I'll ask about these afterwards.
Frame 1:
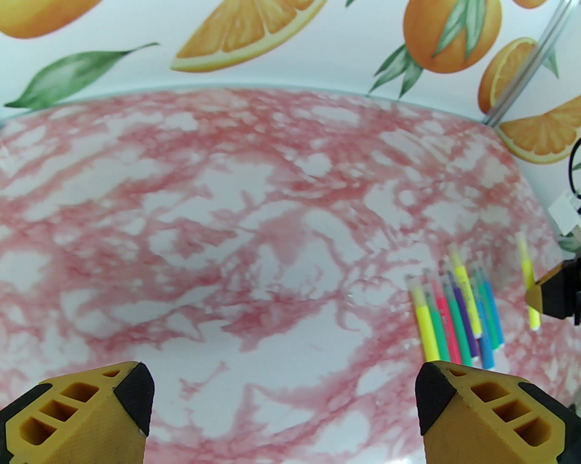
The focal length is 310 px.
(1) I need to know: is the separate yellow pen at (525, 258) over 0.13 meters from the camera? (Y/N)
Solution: Y
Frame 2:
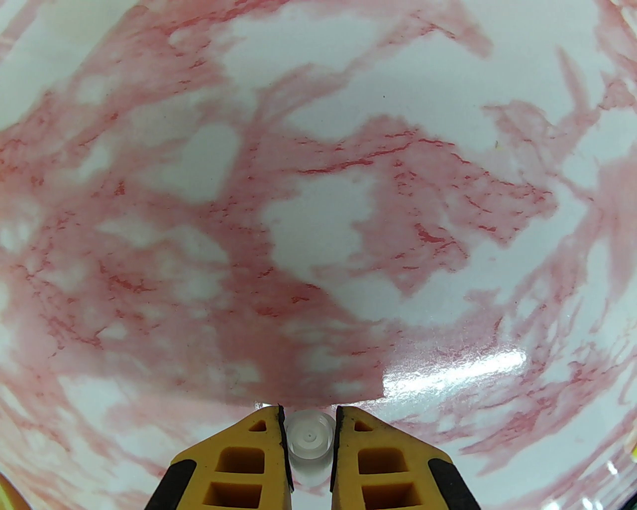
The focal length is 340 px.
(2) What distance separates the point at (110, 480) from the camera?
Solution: 0.117 meters
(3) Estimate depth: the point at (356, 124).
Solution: 0.081 meters
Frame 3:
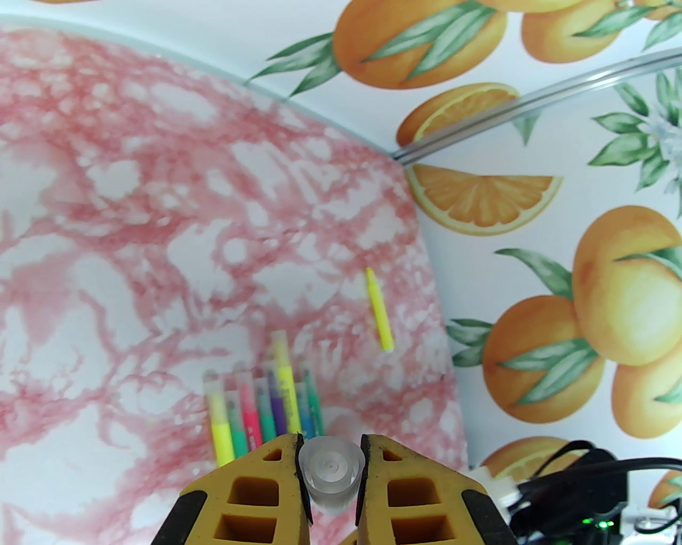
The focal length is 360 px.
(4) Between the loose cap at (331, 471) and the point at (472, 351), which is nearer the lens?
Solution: the loose cap at (331, 471)
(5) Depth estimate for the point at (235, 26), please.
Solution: 0.342 meters
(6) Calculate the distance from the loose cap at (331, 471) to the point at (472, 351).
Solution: 0.700 meters
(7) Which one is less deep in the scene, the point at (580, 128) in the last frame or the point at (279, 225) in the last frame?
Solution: the point at (279, 225) in the last frame
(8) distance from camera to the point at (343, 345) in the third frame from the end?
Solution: 0.280 meters
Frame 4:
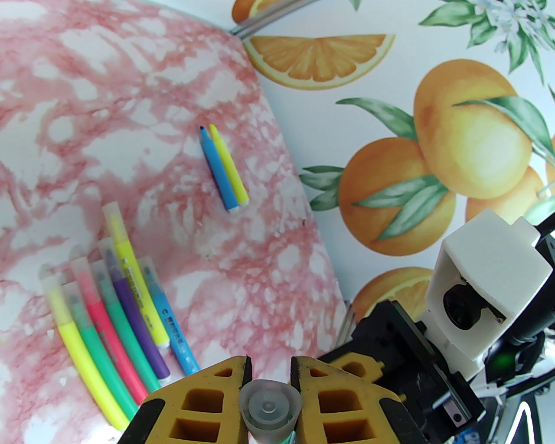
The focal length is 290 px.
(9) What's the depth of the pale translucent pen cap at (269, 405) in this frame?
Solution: 0.061 meters
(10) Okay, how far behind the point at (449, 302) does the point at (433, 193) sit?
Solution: 0.465 meters
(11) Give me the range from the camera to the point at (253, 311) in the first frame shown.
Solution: 0.278 meters
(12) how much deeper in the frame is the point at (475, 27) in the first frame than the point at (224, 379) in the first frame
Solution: 0.166 meters
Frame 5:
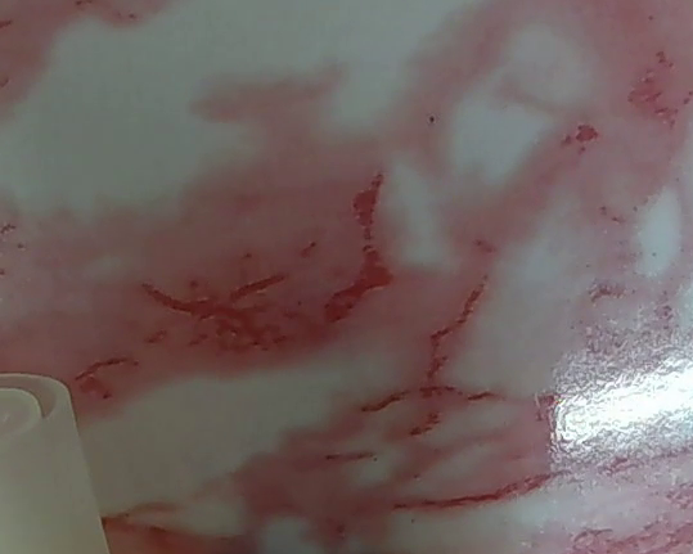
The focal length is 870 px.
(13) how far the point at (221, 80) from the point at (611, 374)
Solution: 0.048 meters
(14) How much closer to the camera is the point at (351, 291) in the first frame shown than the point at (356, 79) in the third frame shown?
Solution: 0.189 meters
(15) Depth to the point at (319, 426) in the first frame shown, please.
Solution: 0.234 meters
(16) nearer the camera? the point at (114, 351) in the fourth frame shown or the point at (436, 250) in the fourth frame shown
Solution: the point at (114, 351) in the fourth frame shown
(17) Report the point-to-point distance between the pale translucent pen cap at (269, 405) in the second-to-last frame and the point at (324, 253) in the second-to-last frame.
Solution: 0.588 meters
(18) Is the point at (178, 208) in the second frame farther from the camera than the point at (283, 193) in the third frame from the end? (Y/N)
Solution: N
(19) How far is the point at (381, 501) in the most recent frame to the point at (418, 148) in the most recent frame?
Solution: 0.039 meters
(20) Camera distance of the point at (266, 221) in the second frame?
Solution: 0.087 meters
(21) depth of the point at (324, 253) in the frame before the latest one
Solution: 0.637 meters
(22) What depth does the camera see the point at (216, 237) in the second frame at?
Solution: 0.089 meters
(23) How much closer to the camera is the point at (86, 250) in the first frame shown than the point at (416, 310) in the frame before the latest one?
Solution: 0.380 meters
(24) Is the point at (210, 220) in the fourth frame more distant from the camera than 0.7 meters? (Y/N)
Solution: N
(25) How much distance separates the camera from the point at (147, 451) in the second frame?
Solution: 0.109 meters
